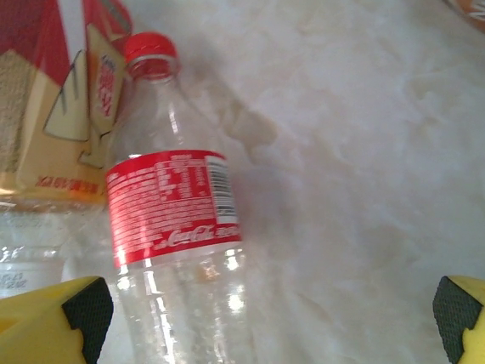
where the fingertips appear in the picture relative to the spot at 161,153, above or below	below
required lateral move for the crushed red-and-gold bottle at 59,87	left
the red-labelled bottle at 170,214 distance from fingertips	7.1 cm
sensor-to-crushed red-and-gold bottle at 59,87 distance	16.9 cm
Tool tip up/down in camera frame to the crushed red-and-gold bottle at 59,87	up
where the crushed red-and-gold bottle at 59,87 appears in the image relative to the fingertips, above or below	above
